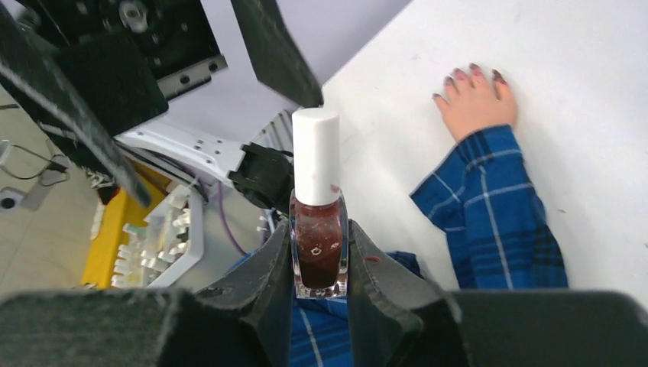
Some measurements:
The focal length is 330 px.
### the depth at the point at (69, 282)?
2248mm

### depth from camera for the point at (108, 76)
175mm

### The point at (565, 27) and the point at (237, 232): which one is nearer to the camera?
The point at (565, 27)

